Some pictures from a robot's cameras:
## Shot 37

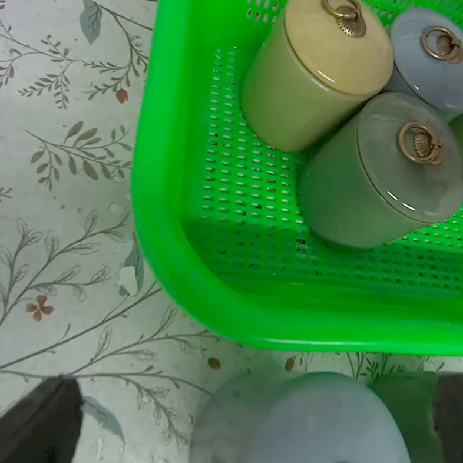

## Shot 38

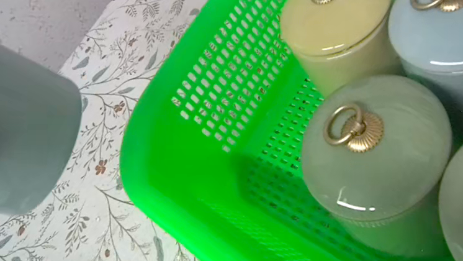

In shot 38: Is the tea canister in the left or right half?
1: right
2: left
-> 1
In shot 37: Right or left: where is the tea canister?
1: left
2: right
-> 2
